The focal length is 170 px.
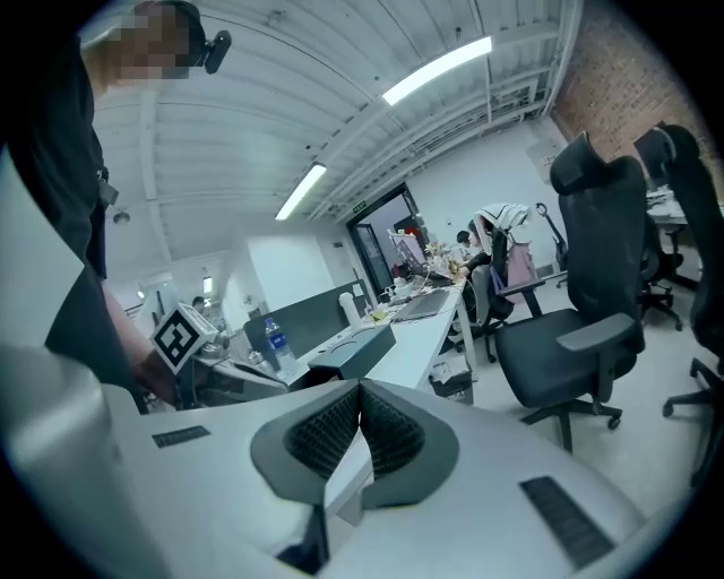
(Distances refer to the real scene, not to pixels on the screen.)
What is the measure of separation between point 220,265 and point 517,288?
465.5 cm

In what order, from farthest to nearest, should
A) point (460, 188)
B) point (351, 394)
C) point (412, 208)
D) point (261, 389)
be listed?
1. point (412, 208)
2. point (460, 188)
3. point (261, 389)
4. point (351, 394)

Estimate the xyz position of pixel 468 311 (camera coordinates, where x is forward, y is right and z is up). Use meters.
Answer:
(1.252, 0.867, -0.156)

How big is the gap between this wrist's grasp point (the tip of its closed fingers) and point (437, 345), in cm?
38.4

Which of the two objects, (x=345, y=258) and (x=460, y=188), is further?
(x=345, y=258)

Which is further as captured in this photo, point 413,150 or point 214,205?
point 413,150

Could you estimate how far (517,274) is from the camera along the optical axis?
98.5 centimetres

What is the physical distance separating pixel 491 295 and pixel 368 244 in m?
3.520

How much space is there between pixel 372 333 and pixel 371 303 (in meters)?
0.663

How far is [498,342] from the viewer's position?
662 millimetres

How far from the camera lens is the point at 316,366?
0.421m

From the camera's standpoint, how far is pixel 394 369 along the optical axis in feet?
1.283

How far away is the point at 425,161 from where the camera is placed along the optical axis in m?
2.512

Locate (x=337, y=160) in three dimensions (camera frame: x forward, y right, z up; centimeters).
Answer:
(217.8, -36.7, 199.2)

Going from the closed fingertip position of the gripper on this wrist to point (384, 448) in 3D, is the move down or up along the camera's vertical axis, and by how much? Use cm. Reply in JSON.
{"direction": "down", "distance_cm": 3.5}

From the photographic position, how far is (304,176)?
1759mm

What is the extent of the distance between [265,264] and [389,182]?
2.760 meters

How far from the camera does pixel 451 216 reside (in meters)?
2.878

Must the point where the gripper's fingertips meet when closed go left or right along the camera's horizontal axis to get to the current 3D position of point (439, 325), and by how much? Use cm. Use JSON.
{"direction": "right", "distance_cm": 26.3}

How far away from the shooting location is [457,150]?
7.868 feet

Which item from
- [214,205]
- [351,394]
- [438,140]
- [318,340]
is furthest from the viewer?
[438,140]

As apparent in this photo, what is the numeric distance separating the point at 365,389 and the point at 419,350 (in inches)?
15.00

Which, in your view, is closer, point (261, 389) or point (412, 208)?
point (261, 389)

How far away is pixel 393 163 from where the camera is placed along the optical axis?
2680mm

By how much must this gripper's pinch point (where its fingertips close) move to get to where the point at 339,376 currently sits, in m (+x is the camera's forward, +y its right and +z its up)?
(0.257, -0.043, -0.137)

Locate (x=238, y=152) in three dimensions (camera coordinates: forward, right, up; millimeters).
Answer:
(1309, -1364, 1546)

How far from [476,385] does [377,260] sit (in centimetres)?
372.8
